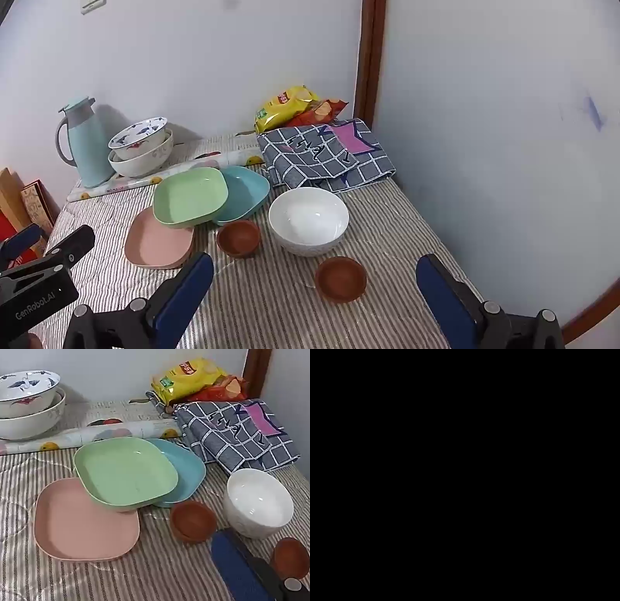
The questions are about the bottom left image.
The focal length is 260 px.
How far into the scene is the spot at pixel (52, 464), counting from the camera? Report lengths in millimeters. 437 mm
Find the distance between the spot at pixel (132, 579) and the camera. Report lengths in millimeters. 310 mm
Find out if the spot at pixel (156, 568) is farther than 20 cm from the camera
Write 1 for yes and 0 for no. 1
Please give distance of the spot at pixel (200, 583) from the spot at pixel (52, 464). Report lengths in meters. 0.318 m
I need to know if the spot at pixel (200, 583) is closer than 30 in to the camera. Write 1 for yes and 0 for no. 1
